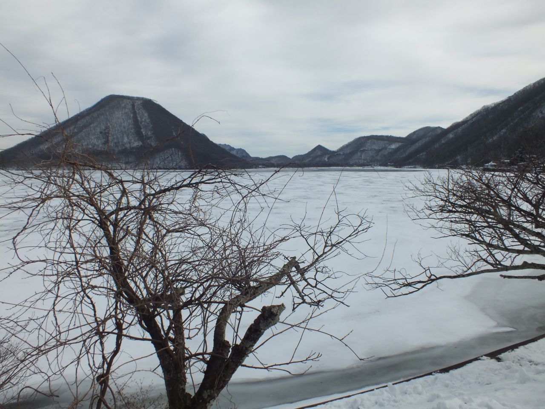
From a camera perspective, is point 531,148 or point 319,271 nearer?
point 319,271

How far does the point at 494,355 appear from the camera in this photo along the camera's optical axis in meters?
7.59

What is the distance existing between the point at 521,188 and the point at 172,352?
27.1 ft

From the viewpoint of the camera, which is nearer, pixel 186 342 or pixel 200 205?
pixel 200 205

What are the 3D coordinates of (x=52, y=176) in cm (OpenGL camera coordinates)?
(-172, 22, -249)

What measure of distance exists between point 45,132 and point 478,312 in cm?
1203

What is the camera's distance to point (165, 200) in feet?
11.4

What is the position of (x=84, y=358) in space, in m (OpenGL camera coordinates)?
(-4.74, -3.86, -8.03)

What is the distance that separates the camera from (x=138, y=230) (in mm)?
2871

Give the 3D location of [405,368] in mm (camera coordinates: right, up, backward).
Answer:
(3159, -3909, -7598)

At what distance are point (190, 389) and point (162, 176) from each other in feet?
17.9

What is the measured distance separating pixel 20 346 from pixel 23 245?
7907 millimetres

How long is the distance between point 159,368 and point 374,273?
27.7 ft

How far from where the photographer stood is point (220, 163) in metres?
3.21

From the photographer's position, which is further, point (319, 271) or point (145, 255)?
point (319, 271)

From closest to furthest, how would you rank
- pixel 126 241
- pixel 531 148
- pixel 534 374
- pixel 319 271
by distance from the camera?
1. pixel 126 241
2. pixel 319 271
3. pixel 534 374
4. pixel 531 148

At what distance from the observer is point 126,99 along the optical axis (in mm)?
8391

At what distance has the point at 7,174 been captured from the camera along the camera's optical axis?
2.63 metres

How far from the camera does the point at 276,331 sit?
29.8 ft

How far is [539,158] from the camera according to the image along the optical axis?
6812 millimetres

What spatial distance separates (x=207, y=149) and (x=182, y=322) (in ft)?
10.6

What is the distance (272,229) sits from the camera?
640 inches

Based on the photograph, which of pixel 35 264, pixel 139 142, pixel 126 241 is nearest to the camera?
pixel 126 241
